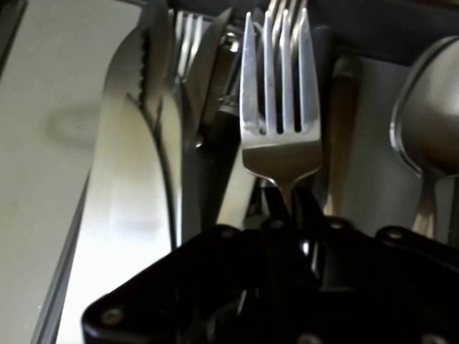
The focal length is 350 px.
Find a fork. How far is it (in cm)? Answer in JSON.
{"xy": [281, 149], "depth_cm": 16.7}
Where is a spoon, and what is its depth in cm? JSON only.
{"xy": [449, 118], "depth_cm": 20.0}
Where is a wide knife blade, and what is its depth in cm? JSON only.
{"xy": [124, 242], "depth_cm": 18.5}
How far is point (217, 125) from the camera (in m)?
0.204
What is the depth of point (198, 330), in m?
0.106
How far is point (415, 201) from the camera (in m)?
0.210
